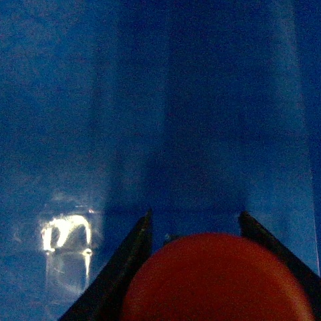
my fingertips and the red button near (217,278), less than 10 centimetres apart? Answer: yep
